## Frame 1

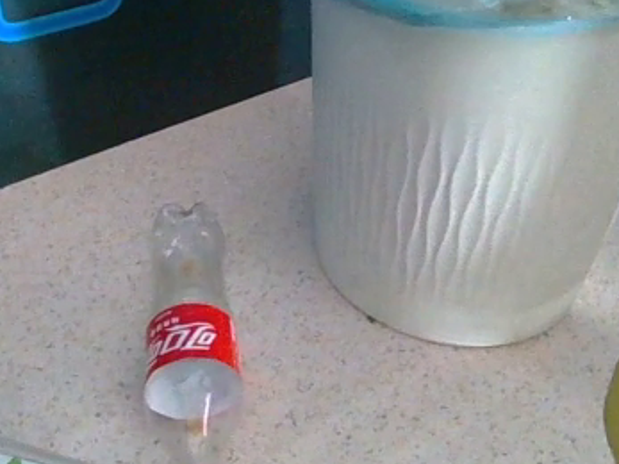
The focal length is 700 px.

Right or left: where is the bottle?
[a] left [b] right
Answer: [a] left
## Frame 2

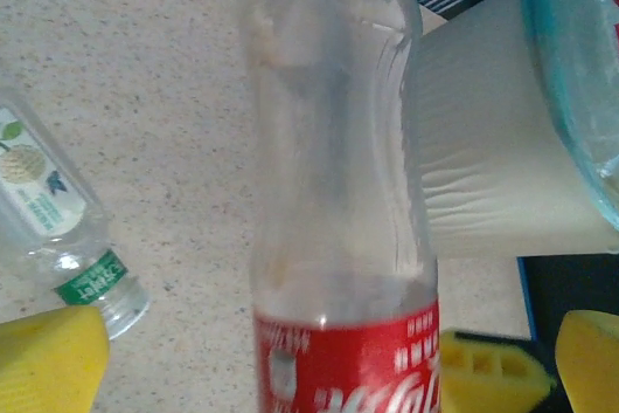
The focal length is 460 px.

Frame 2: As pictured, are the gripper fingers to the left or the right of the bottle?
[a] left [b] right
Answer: [b] right
